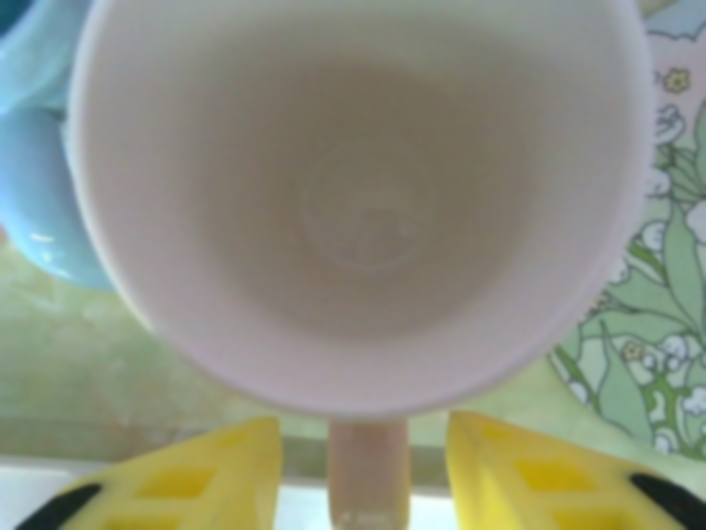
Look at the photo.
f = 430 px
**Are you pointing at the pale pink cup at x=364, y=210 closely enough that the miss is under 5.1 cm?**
Yes.

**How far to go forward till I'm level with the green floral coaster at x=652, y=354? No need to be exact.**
6 cm.

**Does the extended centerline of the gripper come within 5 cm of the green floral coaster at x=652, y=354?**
No.

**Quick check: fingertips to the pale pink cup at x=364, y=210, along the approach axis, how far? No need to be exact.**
8 cm.

